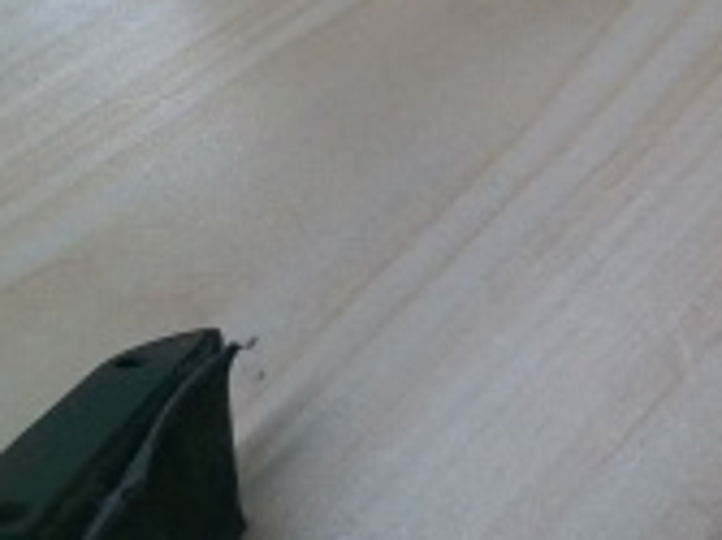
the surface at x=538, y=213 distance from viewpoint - 12.3 cm
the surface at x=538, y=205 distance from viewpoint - 12.4 cm
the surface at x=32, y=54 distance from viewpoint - 14.9 cm
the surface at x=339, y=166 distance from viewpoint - 13.1 cm
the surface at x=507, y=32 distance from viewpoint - 14.1 cm
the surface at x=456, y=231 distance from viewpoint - 12.3 cm
